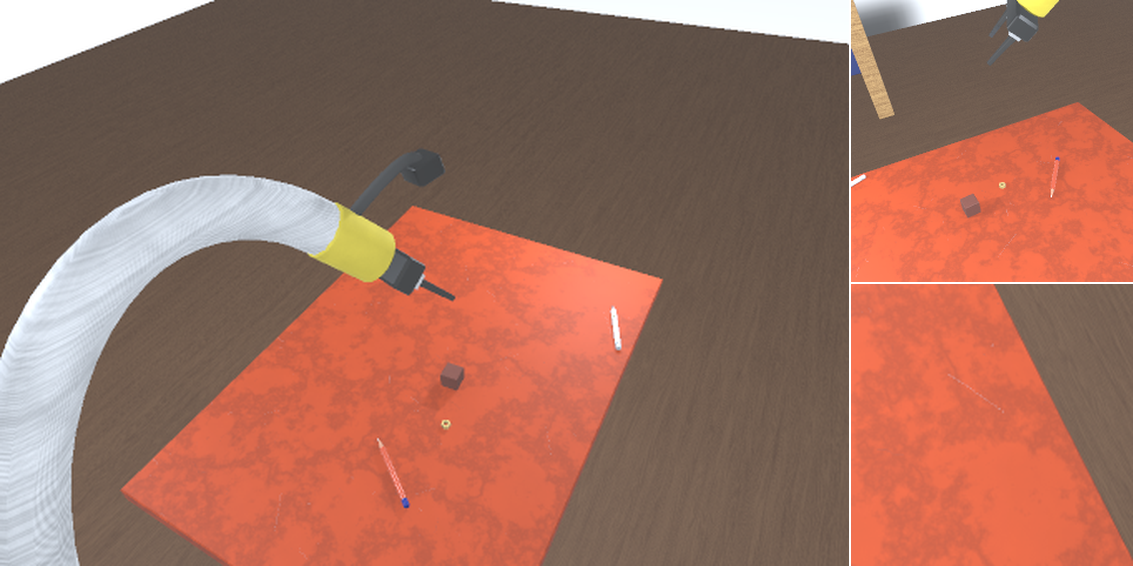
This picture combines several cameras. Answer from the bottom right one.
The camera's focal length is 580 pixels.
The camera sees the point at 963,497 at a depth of 17.9 in.
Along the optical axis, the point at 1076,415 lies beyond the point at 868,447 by 38.4 in.
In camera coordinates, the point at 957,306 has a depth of 19.0 in.
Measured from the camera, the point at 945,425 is 18.1 in away.
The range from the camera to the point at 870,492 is 17.0 in.
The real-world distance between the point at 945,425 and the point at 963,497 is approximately 2.3 in.
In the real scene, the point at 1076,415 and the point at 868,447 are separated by 40.1 in, point to point.
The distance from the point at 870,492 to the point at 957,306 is 6.7 in.
